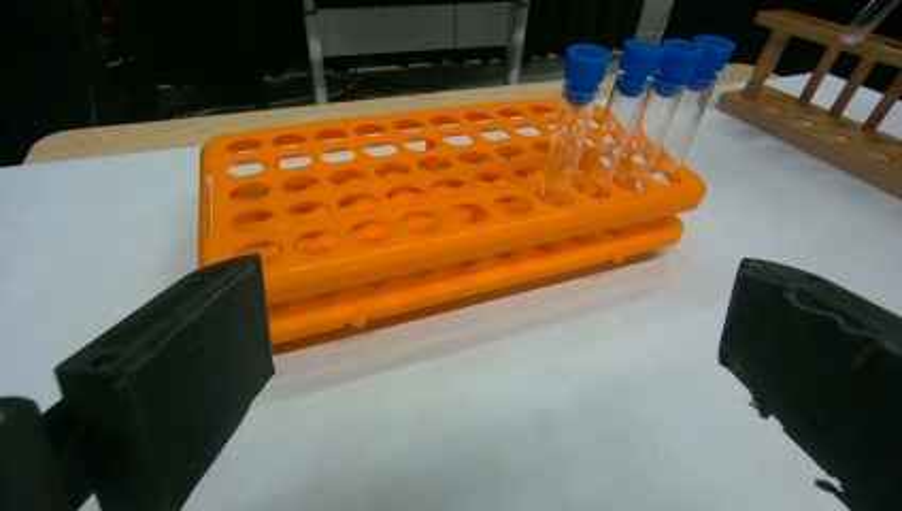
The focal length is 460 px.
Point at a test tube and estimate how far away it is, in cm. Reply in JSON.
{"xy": [588, 56], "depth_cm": 18.2}
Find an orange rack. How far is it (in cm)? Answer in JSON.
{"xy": [392, 218], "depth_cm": 20.3}
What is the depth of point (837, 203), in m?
0.326
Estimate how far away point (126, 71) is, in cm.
142.5
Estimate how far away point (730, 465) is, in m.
0.177
